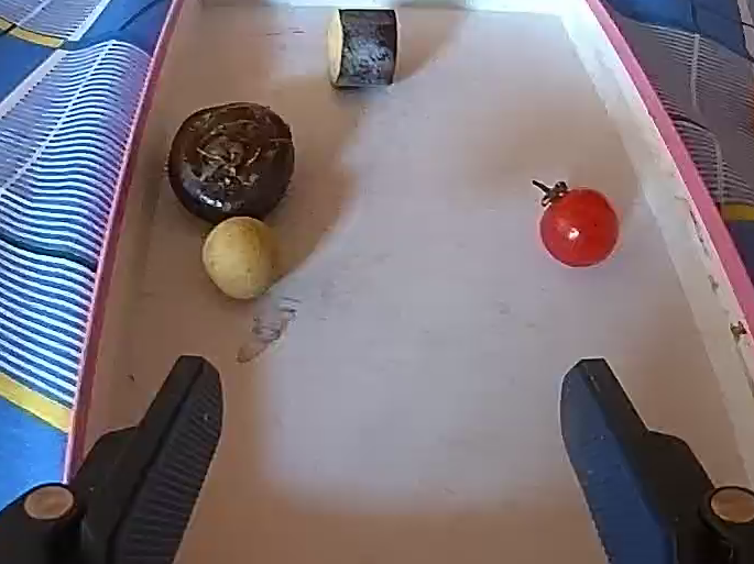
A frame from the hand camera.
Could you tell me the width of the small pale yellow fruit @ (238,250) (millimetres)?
22 mm wide.
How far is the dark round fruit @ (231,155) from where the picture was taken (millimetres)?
The depth is 214 mm.
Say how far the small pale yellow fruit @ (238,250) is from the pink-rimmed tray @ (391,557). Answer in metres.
That's roughly 0.10 m.
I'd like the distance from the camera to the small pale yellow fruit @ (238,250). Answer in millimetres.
Somewhere near 193 mm.
